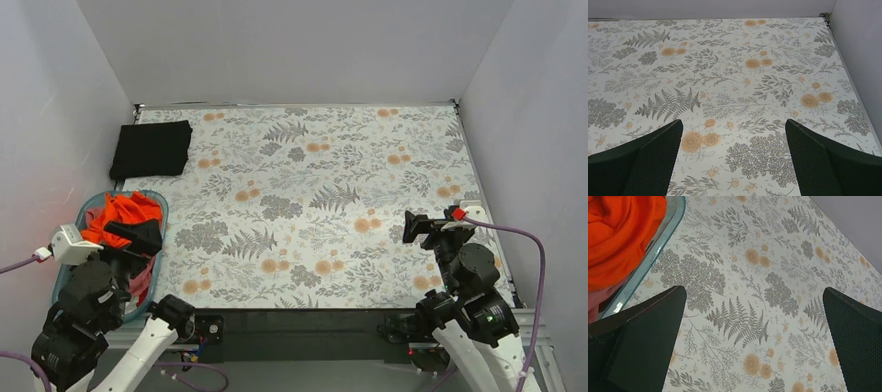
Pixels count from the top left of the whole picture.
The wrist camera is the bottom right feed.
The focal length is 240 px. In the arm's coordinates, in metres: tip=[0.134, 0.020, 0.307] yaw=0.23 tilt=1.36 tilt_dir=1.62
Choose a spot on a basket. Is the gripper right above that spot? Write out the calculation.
Basket: pixel (657, 251)
Going straight down, the gripper lands at: (630, 334)
Error right in the image ≈ -0.006 m (as if seen from straight overhead; perspective puts the point's pixel right of the landing spot)
Error up in the image ≈ 0.108 m
Image right, in the arm's axes = (cos(yaw), sin(yaw)) = (cos(0.23), sin(0.23)) = (0.974, 0.228)
Image up, in the arm's axes = (-sin(yaw), cos(yaw)) = (-0.228, 0.974)
Move = error right × image right + error up × image up = -0.006 × (0.974, 0.228) + 0.108 × (-0.228, 0.974) = (-0.030, 0.104) m
Target = tip + move = (0.134, 0.020) + (-0.030, 0.104) = (0.104, 0.124) m
Length of the move = √((-0.030)² + 0.104²) = 0.108 m
Lined up (within 0.02 m)? 0.108 ≥ 0.02, so no
